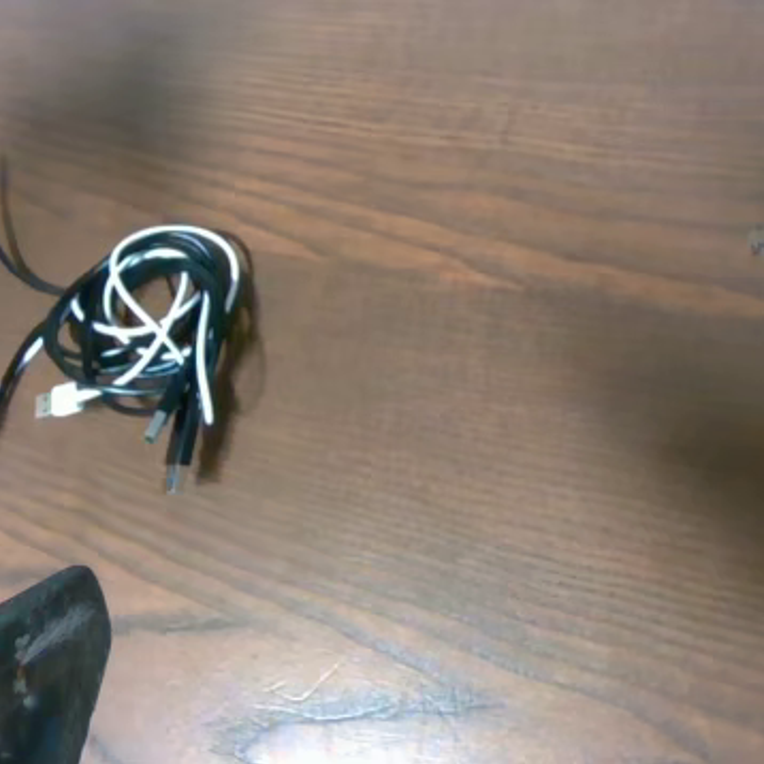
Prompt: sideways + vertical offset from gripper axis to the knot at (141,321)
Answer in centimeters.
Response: Left 14.4 cm, then down 4.2 cm

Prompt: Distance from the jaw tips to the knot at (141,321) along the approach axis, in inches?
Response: About 9.7 in

